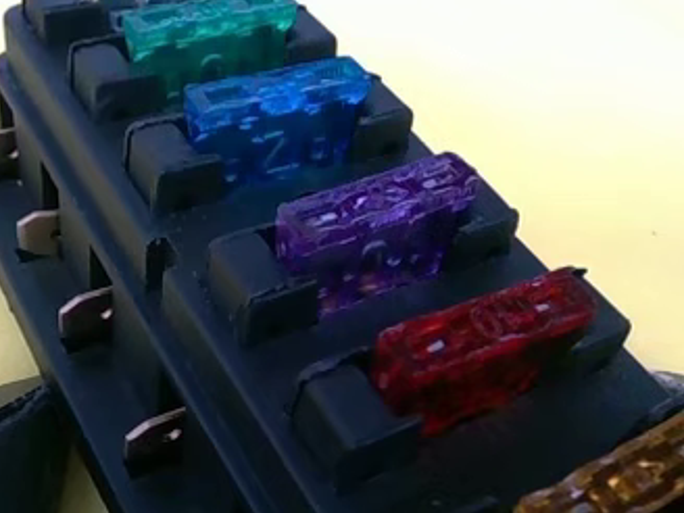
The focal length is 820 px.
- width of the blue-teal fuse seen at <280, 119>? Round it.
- 0.01 m
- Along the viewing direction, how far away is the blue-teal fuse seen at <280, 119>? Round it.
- 0.09 m
